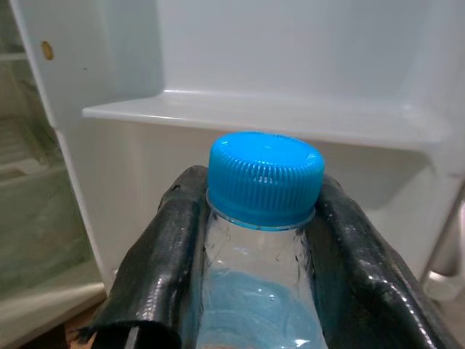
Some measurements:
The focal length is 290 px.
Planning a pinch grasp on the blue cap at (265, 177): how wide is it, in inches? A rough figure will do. Around 1 in, I'd say.
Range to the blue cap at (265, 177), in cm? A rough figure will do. It's roughly 6 cm from the lens.
